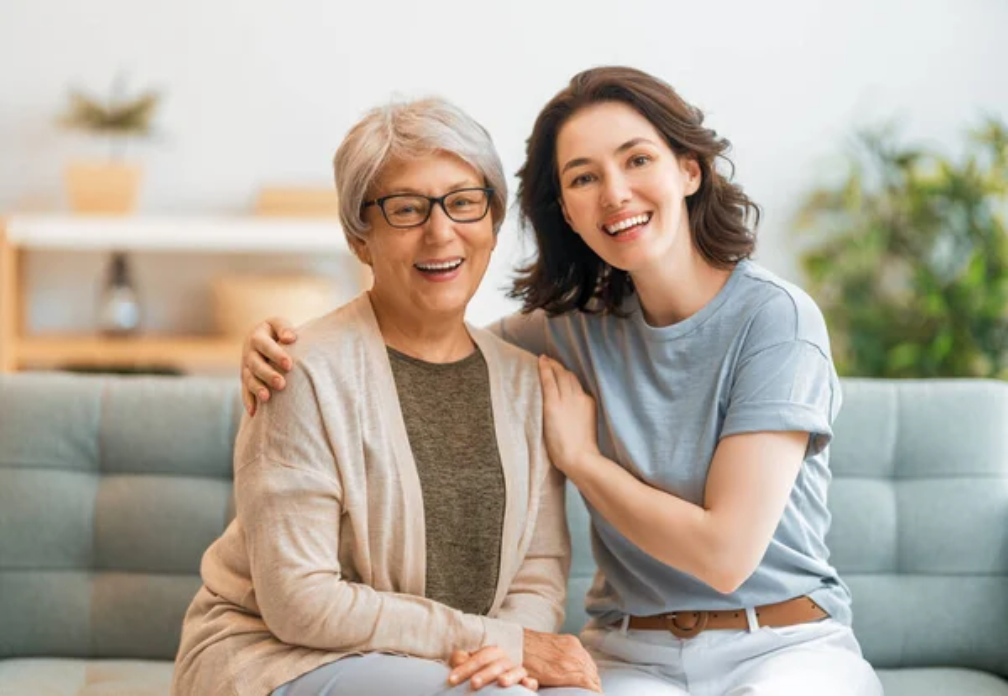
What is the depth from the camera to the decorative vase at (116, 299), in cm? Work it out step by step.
Opposite edges: (119, 252), (119, 335)
Actual span parallel to the image plane ~ 29.4 cm
Span in pixels = 335 - 252 = 83 px
Focal length ~ 1250 px
Depth = focal length * actual span / span in pixels = 1250 * 29.4 / 83 = 442.8 cm
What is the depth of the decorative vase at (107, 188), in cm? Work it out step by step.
Opposite edges: (65, 183), (140, 183)
Actual span parallel to the image plane ~ 25.6 cm
Span in pixels = 140 - 65 = 75 px
Depth = focal length * actual span / span in pixels = 1250 * 25.6 / 75 = 426.7 cm
